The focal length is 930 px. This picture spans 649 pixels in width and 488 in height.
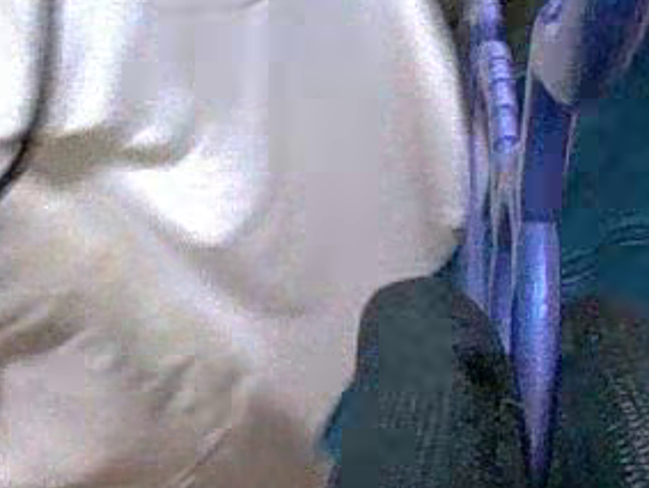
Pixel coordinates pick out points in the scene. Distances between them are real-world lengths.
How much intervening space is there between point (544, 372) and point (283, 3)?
1.982 feet

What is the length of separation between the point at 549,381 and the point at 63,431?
710mm

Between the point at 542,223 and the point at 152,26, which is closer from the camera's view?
the point at 542,223

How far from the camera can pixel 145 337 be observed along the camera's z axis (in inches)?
28.49

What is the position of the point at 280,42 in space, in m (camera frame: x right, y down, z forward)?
(-0.029, -0.140, 0.662)

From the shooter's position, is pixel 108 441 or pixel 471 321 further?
pixel 108 441

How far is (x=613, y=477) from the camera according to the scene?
6.1 centimetres

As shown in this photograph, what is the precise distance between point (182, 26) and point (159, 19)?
0.062 feet

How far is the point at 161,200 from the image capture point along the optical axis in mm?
758

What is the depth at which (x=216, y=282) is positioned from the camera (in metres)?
0.78

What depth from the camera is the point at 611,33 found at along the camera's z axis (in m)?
0.06

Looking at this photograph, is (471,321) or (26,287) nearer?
(471,321)

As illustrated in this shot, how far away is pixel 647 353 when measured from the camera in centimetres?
7.2

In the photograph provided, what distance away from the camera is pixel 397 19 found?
2.066ft

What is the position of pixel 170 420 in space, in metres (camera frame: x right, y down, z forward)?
(-0.120, 0.141, 0.758)

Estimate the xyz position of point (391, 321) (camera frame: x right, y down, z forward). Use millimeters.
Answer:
(6, 7, 79)

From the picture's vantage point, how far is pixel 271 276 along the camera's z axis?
30.35 inches

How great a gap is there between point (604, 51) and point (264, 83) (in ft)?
2.07

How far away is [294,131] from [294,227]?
3.35 inches

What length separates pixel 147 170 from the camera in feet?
2.48
